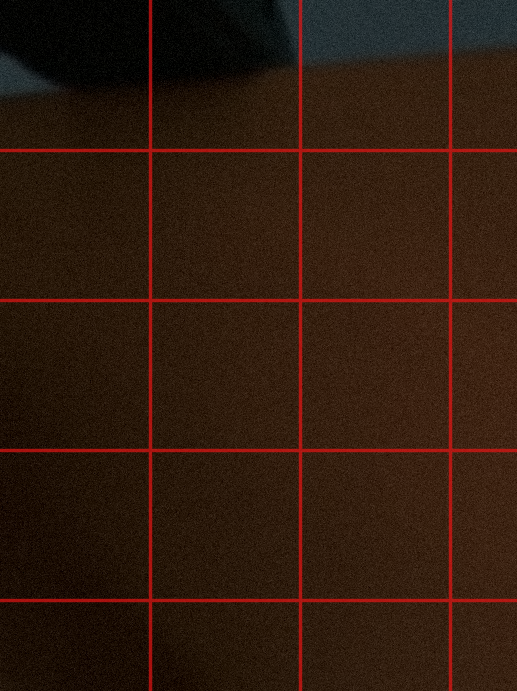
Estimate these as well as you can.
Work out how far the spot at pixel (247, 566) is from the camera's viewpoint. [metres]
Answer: Roughly 0.081m
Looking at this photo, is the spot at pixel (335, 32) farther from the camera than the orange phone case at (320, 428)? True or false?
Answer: True
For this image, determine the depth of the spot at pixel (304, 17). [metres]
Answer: Roughly 0.212m
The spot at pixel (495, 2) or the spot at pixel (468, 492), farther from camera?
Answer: The spot at pixel (495, 2)
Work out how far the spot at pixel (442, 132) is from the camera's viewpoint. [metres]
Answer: Roughly 0.077m
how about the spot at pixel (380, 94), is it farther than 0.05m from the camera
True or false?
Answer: True
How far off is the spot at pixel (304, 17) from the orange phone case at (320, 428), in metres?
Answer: Roughly 0.161m
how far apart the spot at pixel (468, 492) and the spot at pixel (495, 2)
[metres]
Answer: Roughly 0.165m
